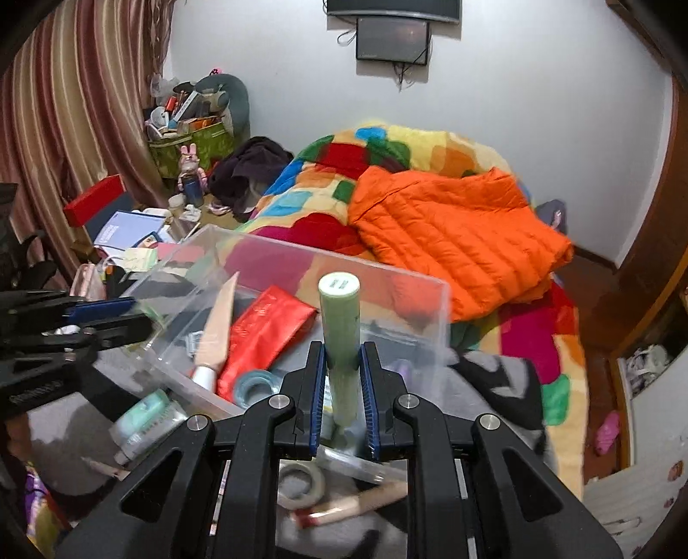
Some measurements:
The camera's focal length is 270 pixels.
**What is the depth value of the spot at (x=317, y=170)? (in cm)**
71.2 centimetres

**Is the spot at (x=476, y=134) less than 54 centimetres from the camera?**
No

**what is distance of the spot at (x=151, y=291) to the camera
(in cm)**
20.4 centimetres

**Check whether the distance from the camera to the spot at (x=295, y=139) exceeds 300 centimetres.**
No

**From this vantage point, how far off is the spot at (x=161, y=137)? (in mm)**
1286 millimetres

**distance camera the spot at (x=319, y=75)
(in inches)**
49.0 inches

